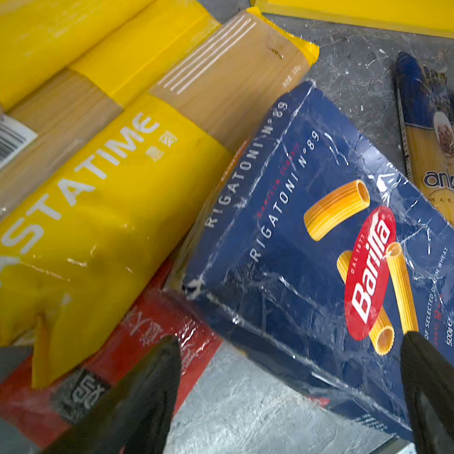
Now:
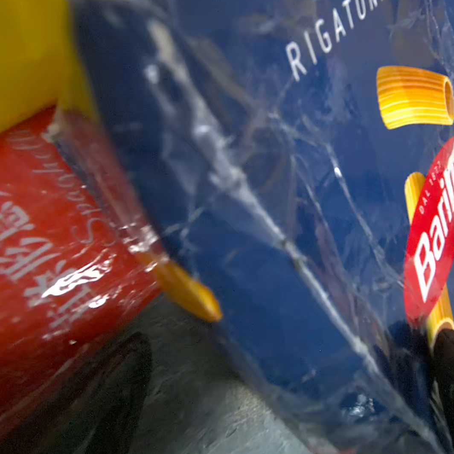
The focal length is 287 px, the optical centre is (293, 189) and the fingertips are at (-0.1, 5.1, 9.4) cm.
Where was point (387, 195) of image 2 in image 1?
[324, 277]
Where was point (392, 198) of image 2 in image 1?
[328, 276]
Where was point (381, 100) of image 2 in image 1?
[309, 229]
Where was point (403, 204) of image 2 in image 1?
[337, 275]
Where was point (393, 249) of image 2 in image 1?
[334, 303]
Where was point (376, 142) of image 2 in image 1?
[311, 253]
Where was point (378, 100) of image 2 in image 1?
[307, 230]
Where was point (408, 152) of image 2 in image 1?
[335, 244]
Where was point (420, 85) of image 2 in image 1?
[337, 199]
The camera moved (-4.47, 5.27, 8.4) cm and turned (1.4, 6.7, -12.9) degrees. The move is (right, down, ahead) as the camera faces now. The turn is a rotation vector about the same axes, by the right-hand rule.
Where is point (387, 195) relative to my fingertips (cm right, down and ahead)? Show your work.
Match in image 1: (324, 277)
Lens distortion: small
Corrected for the turn = (324, 277) rotated by (-1.4, -6.7, 12.9) degrees = (269, 285)
Parallax in x = 269 - 387 = -118 px
Pixels from centre = 269 - 293 = -24 px
Depth = (focal length × move right - pixels from centre × move ahead) / parallax = (287 × (-4.47) - (-24) × 8.4) / (-118) = (-1282.89 - (-201.6)) / (-118) = -1081.29 / (-118) = 9.2 cm
Right of the camera = (x - centre x) × depth / focal length = (387 - 293) × 9.2 / 287 = 3.0 cm
Down from the camera = (y - centre y) × depth / focal length = (195 - 189) × 9.2 / 287 = 0.2 cm
From the fingertips = (right, down, depth) - fingertips = (3.0, 0.2, 9.2) - (-0.1, 5.1, 9.4) = (3.1, -4.9, -0.2) cm
Between the fingers? no
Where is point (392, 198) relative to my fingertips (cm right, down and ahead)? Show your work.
Match in image 1: (328, 276)
Lens distortion: small
Corrected for the turn = (328, 276) rotated by (-1.4, -6.7, 12.9) degrees = (274, 285)
Parallax in x = 274 - 392 = -118 px
Pixels from centre = 274 - 293 = -19 px
Depth = (focal length × move right - pixels from centre × move ahead) / parallax = (287 × (-4.47) - (-19) × 8.4) / (-118) = (-1282.89 - (-159.6)) / (-118) = -1123.29 / (-118) = 9.5 cm
Right of the camera = (x - centre x) × depth / focal length = (392 - 293) × 9.5 / 287 = 3.3 cm
Down from the camera = (y - centre y) × depth / focal length = (198 - 189) × 9.5 / 287 = 0.3 cm
From the fingertips = (right, down, depth) - fingertips = (3.3, 0.3, 9.5) - (-0.1, 5.1, 9.4) = (3.4, -4.8, 0.1) cm
Between the fingers? no
